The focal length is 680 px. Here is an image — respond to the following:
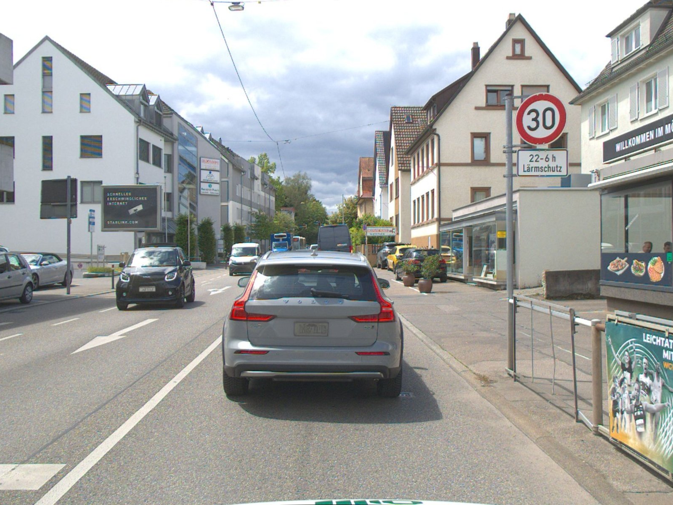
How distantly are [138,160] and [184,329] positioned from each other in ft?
133

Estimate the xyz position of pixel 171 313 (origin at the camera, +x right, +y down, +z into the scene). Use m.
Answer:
(-3.88, 1.37, 15.96)

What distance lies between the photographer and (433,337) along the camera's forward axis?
11.8 metres

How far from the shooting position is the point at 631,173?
13.4m

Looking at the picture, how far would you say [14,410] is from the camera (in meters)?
6.45

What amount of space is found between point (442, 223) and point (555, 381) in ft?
101

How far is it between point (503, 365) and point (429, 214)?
31.9 m

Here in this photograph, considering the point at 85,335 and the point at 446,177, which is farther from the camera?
the point at 446,177

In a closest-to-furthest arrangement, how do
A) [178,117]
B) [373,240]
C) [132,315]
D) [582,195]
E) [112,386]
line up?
[112,386]
[132,315]
[582,195]
[373,240]
[178,117]

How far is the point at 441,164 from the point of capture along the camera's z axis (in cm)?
3720

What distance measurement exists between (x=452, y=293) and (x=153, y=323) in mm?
10965

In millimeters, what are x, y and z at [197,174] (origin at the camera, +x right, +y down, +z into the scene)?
(-12456, -6666, 60992)

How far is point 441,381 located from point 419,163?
1423 inches

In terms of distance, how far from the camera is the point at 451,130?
37275 millimetres

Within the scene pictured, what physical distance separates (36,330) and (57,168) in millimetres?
40754

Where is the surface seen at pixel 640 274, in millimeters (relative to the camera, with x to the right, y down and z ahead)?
(6185, 427, 13860)

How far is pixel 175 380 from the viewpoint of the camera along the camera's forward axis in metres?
7.83

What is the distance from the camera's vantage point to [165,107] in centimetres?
6052

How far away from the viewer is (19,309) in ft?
59.7

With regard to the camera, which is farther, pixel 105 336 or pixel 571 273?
pixel 571 273

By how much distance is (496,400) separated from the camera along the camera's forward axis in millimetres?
6967

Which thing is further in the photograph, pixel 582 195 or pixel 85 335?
pixel 582 195

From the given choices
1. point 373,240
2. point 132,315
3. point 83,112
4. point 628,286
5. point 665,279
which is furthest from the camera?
point 373,240
